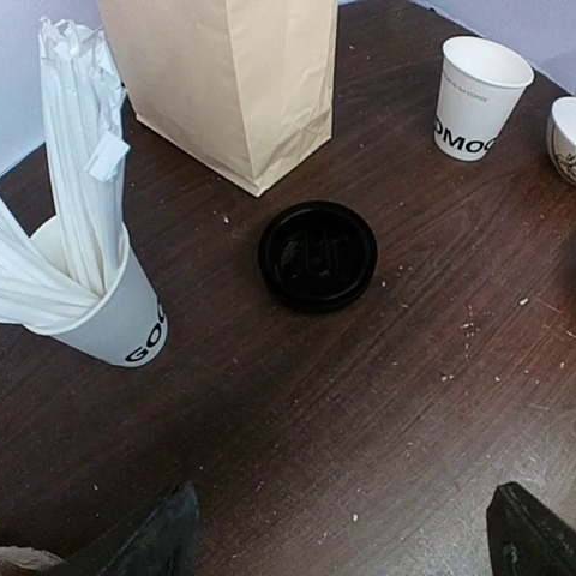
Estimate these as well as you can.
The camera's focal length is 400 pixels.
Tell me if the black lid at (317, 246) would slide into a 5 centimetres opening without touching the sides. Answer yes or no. no
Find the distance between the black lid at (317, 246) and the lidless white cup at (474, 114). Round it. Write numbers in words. nineteen centimetres
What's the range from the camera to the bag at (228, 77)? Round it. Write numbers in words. twenty-four centimetres
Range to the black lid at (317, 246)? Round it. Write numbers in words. thirty-two centimetres
